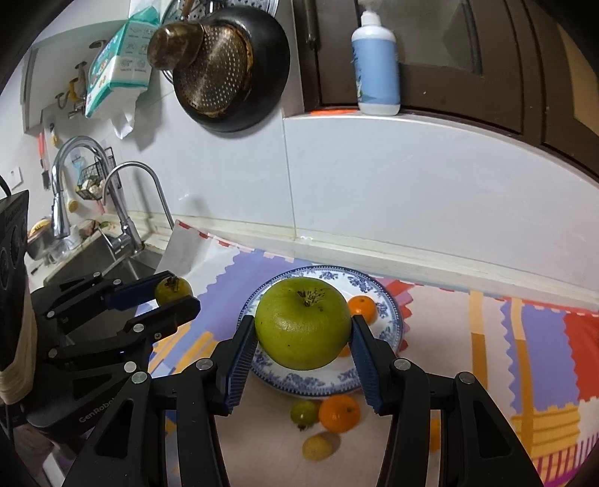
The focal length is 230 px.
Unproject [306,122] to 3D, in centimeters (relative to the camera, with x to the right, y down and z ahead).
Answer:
(0.4, -18.6, 27.8)

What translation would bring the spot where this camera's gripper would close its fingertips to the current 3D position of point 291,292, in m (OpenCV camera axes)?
(-0.006, -0.021, -0.023)

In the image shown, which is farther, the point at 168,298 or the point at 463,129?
the point at 463,129

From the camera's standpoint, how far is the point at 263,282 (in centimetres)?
37.7

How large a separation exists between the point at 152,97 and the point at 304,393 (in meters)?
0.61

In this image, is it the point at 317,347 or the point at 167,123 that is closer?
the point at 317,347

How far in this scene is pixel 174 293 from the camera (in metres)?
0.14

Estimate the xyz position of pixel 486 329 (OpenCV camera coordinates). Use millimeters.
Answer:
(267, 104, 246)

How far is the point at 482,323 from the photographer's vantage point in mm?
255

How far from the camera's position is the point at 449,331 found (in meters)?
0.26

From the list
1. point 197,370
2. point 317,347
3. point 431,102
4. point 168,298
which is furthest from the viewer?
point 431,102

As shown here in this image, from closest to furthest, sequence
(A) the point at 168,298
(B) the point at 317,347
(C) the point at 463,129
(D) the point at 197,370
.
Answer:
(D) the point at 197,370, (B) the point at 317,347, (A) the point at 168,298, (C) the point at 463,129

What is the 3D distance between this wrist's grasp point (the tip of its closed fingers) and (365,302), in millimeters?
170

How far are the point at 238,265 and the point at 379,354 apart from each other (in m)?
0.37

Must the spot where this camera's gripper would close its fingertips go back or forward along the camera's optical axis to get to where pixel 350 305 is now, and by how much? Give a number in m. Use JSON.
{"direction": "forward", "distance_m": 0.157}

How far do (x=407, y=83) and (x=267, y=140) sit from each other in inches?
9.17

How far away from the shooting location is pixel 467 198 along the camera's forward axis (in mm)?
243

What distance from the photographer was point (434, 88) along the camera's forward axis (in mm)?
226

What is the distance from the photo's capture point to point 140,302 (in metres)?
0.14

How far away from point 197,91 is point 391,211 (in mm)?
345

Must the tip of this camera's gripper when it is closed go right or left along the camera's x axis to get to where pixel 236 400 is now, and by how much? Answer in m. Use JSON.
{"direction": "left", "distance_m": 0.025}

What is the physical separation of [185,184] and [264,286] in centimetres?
30.4

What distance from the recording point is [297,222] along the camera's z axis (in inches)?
15.26

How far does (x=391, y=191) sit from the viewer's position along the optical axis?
0.29 meters

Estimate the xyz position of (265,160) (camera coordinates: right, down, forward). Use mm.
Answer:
(-59, -155, 339)

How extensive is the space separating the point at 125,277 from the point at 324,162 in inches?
21.46

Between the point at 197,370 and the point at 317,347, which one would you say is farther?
the point at 317,347
